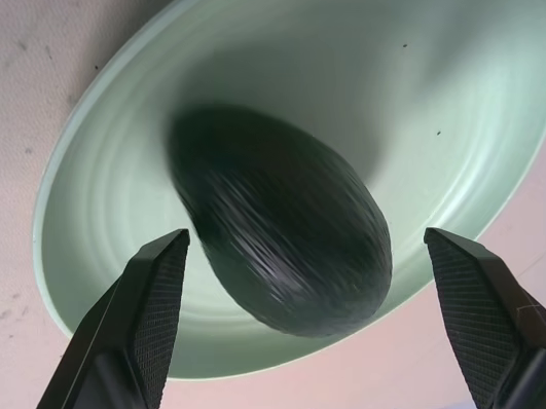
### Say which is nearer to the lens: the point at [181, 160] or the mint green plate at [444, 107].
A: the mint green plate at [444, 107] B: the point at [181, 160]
B

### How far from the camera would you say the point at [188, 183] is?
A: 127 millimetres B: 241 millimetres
A

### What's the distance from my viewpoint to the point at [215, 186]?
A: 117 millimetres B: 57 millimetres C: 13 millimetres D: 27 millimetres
A

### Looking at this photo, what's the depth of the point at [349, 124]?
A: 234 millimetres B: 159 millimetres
B

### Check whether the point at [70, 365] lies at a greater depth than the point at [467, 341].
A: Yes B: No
B

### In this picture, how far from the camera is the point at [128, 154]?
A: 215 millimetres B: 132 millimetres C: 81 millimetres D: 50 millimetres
B

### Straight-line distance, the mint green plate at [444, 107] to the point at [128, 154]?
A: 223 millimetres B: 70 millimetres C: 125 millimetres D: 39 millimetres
C

